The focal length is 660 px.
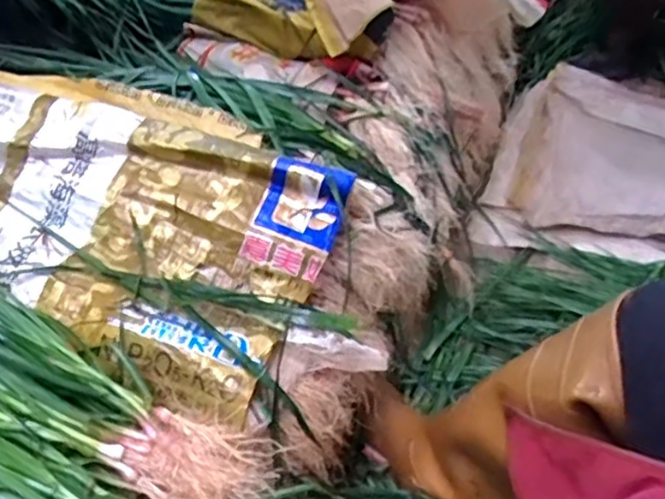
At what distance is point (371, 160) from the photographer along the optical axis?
3.114ft

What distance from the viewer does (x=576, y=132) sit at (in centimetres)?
147.1

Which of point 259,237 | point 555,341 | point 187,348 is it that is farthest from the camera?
point 259,237

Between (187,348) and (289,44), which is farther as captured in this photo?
(289,44)

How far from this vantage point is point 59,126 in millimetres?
785

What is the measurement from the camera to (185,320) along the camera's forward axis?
68.7 cm

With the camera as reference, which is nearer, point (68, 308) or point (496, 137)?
point (68, 308)

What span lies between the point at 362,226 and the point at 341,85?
30.0 centimetres

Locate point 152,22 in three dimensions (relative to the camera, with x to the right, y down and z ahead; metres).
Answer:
(-0.314, -0.397, 1.121)

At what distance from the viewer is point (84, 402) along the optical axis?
0.643m

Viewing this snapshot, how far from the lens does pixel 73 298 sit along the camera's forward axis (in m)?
0.695

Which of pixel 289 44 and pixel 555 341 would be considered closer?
pixel 555 341

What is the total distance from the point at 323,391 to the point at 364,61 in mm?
545

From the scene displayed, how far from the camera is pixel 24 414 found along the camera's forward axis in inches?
24.17

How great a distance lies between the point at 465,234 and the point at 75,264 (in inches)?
29.52

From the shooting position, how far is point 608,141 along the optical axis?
1432 mm

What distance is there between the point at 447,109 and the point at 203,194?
0.451 metres

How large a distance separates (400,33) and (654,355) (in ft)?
2.279

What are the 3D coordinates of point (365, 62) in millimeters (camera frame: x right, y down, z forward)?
(51, -291, 1021)

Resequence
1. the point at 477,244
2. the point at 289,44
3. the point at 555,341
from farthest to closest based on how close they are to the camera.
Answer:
the point at 477,244
the point at 289,44
the point at 555,341

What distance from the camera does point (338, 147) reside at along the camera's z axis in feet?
3.084

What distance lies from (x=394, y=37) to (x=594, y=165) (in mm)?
564

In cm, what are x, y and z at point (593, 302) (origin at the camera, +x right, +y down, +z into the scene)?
(37.1, 7.6, 97.3)
